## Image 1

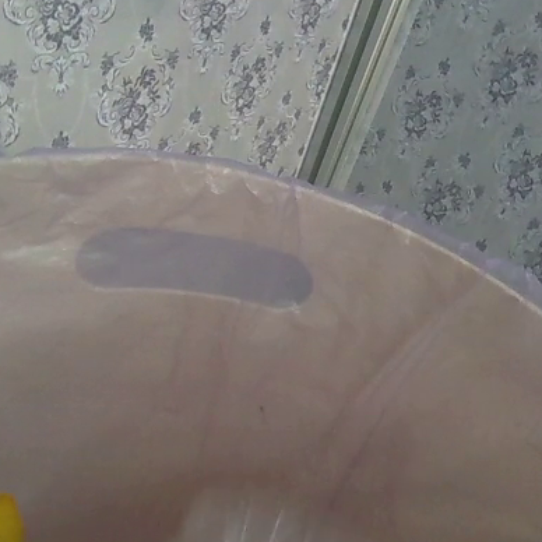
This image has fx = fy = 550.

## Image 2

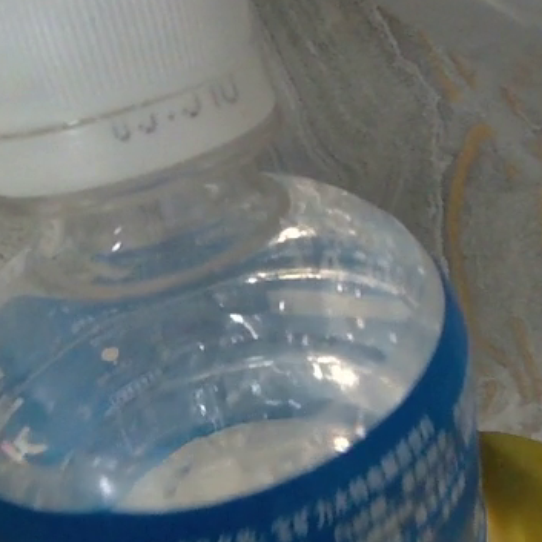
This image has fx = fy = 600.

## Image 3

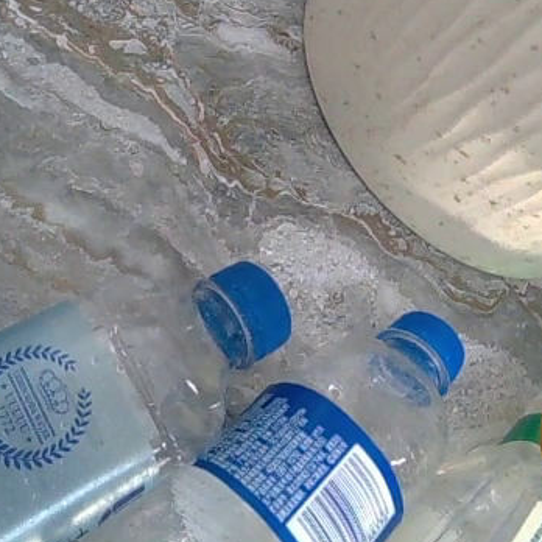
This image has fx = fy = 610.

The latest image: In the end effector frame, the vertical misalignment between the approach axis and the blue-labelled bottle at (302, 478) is 3 in down.
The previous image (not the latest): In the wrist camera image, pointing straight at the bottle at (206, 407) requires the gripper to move up.
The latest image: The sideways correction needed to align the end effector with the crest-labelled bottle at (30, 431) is 2 in left.
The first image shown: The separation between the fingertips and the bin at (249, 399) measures 6 in.
